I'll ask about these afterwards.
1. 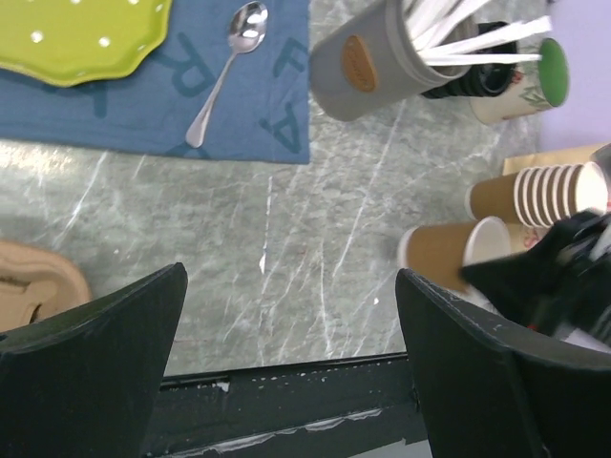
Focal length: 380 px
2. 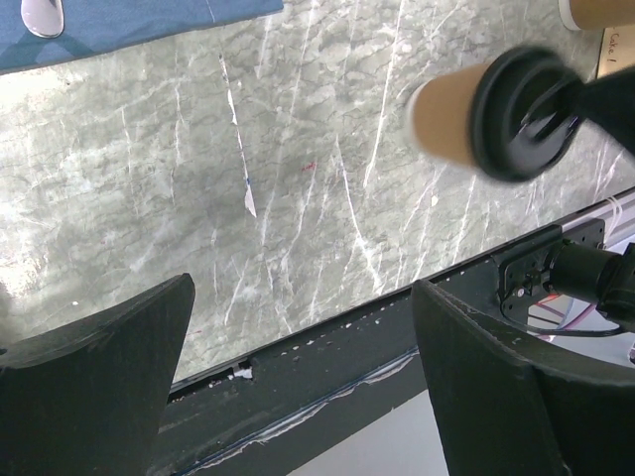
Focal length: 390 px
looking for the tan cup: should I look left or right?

right

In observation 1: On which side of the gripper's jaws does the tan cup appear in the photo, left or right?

right

